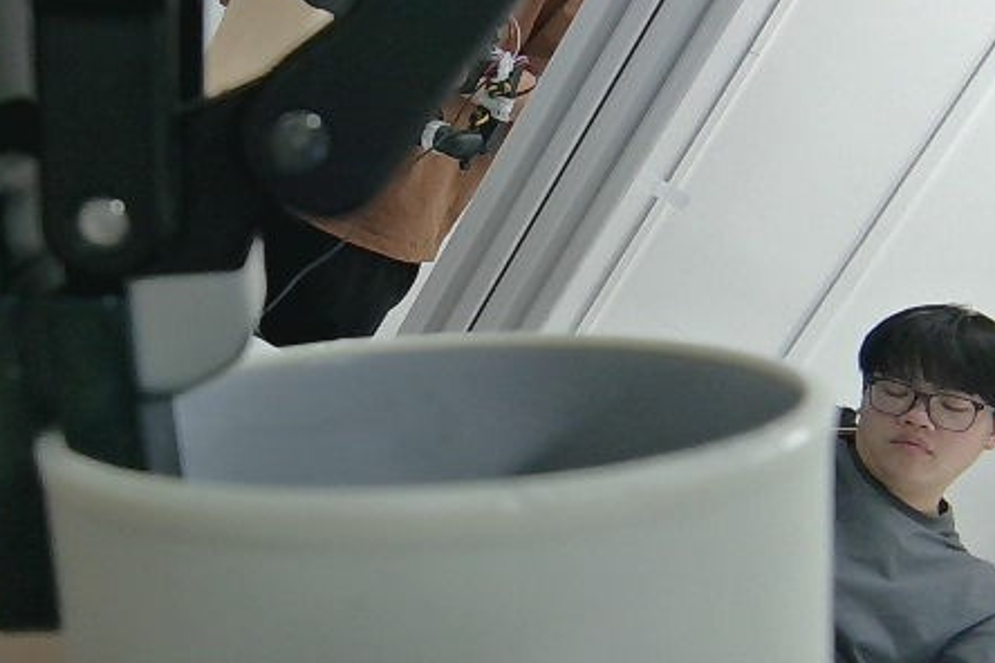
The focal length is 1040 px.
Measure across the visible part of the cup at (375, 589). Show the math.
True size ≈ 7.6 cm
Opposite edges: (59, 589), (828, 589)
Size in the image = 828 - 59 = 769 px
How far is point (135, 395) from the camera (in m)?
0.10
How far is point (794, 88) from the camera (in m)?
2.23
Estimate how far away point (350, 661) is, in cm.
8.3
